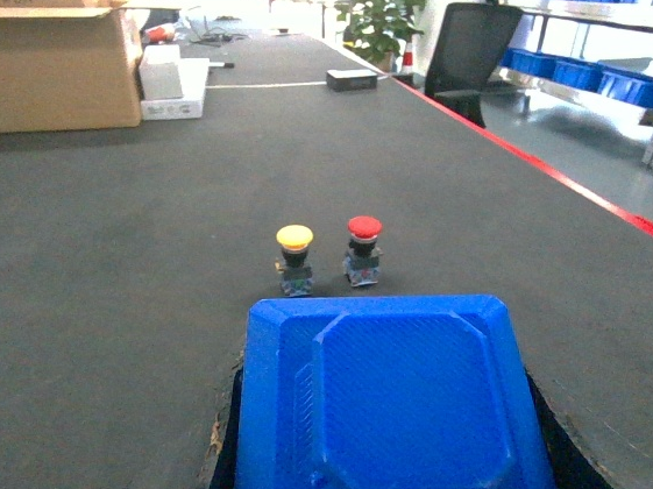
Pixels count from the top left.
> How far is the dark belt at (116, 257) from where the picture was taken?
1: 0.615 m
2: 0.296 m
1
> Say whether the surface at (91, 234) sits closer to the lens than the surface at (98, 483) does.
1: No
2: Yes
1
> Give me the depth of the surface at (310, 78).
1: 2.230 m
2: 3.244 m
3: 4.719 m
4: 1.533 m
4
